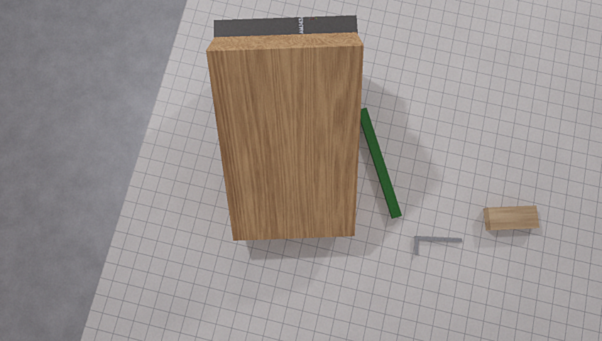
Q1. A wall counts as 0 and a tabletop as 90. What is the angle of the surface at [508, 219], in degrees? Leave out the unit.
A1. 90

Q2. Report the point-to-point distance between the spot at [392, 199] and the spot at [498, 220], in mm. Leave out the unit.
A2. 113

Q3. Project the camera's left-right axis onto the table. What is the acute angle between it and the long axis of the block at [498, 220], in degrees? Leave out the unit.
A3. 2

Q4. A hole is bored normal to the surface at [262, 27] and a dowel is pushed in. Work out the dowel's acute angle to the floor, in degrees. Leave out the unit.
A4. 90

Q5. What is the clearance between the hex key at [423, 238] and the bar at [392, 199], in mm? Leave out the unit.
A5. 24

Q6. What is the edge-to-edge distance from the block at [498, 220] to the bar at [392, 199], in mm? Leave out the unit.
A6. 90

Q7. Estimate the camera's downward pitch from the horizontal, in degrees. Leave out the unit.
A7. 80

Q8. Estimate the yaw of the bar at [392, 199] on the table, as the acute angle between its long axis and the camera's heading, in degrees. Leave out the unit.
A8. 16

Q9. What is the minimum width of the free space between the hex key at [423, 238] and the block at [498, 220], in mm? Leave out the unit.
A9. 29

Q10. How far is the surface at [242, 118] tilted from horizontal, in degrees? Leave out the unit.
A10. 41

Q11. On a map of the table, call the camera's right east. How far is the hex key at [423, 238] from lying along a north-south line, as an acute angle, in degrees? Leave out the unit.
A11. 87

